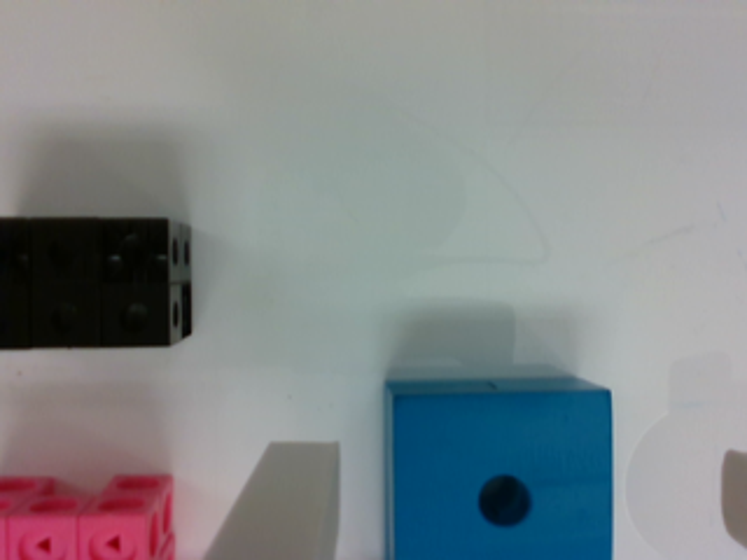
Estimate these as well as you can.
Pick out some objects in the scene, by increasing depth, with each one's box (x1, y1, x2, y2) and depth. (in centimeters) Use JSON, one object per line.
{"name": "black plastic block", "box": [0, 285, 30, 348], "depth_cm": 20.6}
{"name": "black plastic block", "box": [0, 219, 30, 285], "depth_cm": 20.6}
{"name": "pink plastic block", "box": [7, 495, 89, 560], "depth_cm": 20.6}
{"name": "black plastic block", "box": [30, 282, 100, 348], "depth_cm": 20.7}
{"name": "black plastic block", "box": [30, 219, 100, 285], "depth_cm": 20.7}
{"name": "pink plastic block", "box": [79, 492, 163, 560], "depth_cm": 20.8}
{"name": "black plastic block", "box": [103, 285, 184, 348], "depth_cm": 21.0}
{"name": "black plastic block", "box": [103, 219, 182, 285], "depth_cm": 21.0}
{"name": "blue cube", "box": [388, 366, 614, 560], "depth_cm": 22.7}
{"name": "pink plastic block", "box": [0, 476, 56, 497], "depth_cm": 23.2}
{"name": "black plastic block", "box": [180, 224, 191, 282], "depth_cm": 23.4}
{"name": "pink plastic block", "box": [103, 474, 173, 546], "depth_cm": 23.4}

